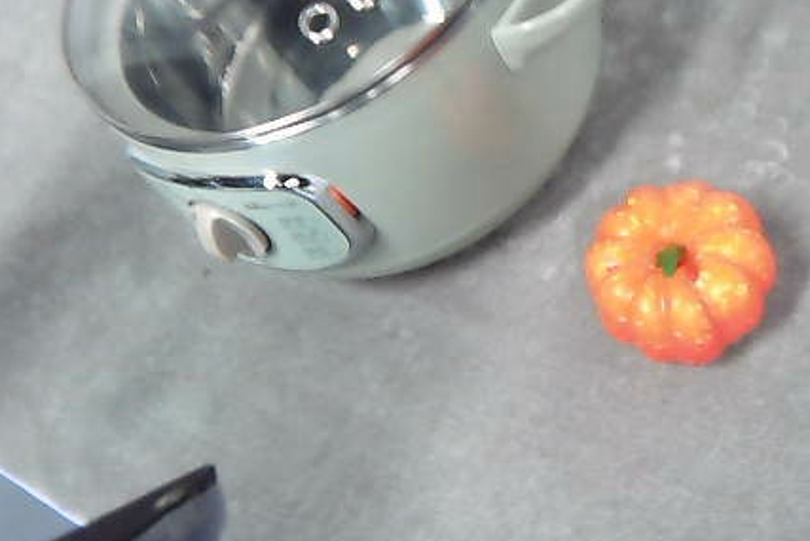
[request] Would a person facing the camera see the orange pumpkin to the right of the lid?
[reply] No.
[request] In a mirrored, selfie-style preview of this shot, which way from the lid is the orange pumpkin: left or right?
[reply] Left.
